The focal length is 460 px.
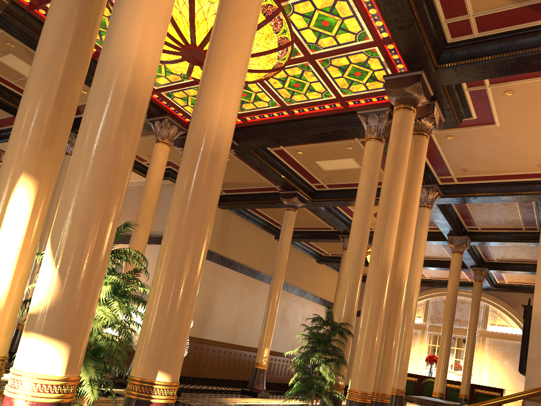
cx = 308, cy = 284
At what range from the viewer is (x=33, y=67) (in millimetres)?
3286

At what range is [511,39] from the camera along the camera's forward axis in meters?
6.52

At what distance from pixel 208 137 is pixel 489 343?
828 inches

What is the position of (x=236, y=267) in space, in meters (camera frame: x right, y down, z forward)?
(-2.64, -0.64, 17.22)

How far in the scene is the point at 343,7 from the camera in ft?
21.4

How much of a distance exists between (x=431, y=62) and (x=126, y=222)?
5.33 meters

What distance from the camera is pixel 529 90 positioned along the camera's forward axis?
25.1ft

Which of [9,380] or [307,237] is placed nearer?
[9,380]

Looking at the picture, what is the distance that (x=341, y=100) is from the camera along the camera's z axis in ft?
28.8

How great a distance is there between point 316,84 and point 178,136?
12.1 ft

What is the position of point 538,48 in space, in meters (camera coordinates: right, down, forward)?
(3.17, -3.27, 6.36)

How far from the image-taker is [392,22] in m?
6.26

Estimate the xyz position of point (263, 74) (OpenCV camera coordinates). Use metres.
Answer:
(-0.79, -3.66, 7.98)

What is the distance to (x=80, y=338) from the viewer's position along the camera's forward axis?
2.68 metres

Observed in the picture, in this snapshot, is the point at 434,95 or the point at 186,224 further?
the point at 434,95

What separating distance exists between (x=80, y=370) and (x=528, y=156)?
9787 mm

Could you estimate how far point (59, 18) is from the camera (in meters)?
3.32

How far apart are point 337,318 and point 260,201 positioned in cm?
797

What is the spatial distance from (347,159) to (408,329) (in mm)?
4415

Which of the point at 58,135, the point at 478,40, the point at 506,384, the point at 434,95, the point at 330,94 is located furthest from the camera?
the point at 506,384

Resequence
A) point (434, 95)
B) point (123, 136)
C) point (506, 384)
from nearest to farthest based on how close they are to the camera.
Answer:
point (123, 136)
point (434, 95)
point (506, 384)

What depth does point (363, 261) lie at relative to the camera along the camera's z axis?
8.11m

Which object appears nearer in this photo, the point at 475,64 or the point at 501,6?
the point at 501,6
